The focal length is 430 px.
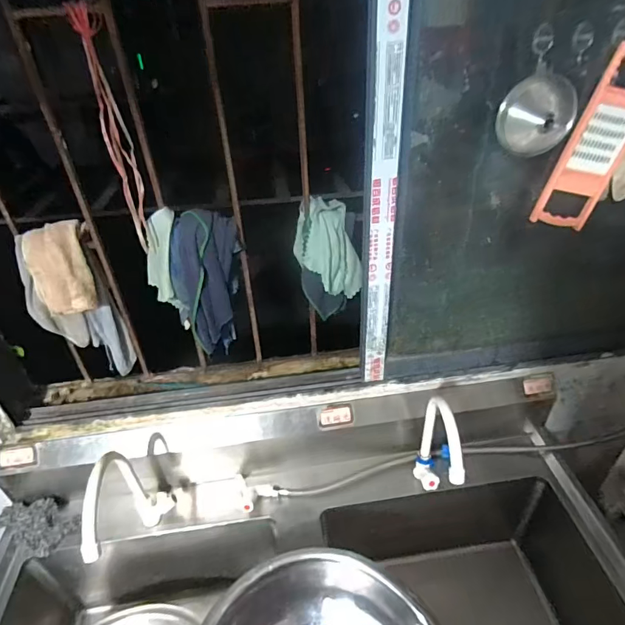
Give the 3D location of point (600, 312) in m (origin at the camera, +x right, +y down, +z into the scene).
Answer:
(0.603, 0.001, 0.904)

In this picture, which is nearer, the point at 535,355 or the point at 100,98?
the point at 100,98

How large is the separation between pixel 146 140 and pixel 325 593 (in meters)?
0.812

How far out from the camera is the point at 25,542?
2.847ft

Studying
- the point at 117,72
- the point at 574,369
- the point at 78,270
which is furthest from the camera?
the point at 574,369

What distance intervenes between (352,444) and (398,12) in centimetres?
84.4

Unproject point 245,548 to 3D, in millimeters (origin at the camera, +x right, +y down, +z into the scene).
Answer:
(-153, 541, 991)

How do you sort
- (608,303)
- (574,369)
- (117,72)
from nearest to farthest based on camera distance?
(117,72)
(608,303)
(574,369)

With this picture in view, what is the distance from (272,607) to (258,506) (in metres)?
0.236

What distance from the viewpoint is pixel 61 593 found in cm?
97.1

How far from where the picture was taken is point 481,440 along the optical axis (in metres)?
1.007

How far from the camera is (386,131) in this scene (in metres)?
0.636

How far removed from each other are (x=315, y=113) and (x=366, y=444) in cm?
72.6

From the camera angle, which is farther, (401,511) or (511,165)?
(401,511)

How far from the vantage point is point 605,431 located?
103.4 cm

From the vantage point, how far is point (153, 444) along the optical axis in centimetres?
89.5

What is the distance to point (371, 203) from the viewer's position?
698 millimetres

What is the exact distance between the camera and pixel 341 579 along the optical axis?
0.713 metres

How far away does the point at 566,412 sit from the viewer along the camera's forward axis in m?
1.064

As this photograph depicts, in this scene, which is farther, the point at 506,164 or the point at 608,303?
the point at 608,303

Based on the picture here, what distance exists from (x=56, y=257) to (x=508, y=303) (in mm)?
863

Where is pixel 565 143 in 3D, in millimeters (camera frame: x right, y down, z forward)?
(399, -266, 680)

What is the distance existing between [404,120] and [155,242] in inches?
18.79
